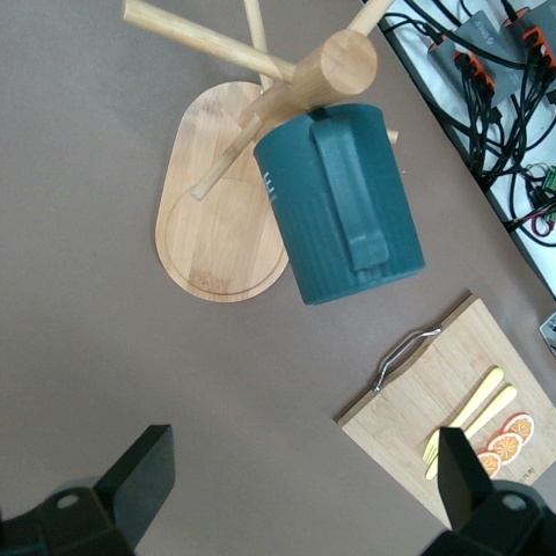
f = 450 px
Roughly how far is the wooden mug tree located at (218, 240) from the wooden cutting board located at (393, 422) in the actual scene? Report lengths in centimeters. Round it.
32 cm

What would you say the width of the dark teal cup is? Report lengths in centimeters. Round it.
7 cm

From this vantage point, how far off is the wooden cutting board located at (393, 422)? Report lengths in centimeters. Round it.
57 cm

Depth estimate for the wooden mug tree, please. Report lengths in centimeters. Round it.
45 cm

